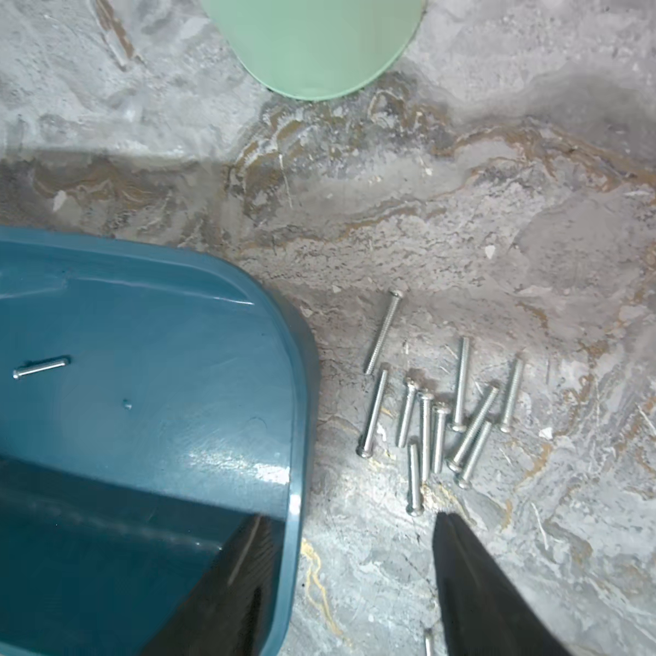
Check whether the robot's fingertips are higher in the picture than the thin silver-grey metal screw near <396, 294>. no
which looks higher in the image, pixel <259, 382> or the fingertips pixel <259, 382>
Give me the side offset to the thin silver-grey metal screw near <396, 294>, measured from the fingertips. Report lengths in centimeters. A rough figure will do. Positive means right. 2
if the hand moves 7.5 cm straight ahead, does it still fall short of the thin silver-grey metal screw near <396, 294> yes
